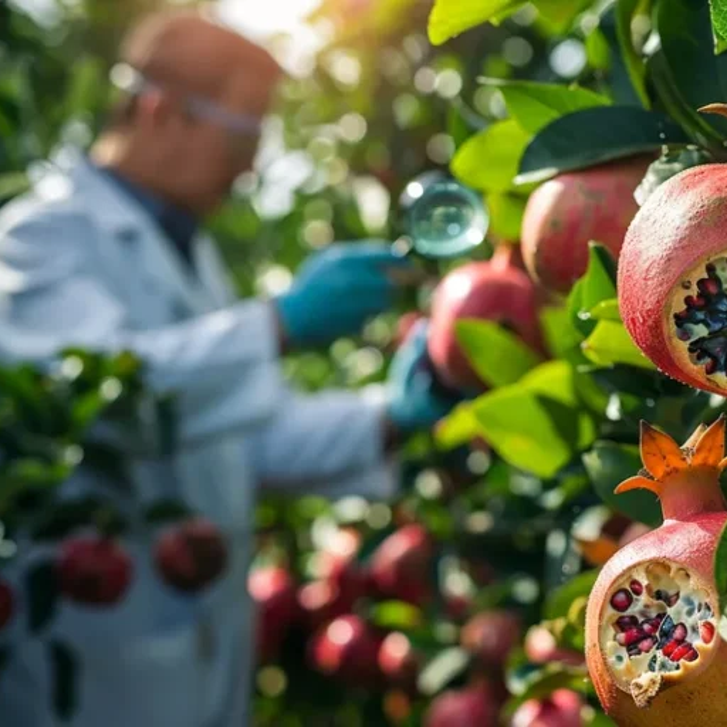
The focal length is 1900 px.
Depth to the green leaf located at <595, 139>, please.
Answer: It's about 0.812 metres away.
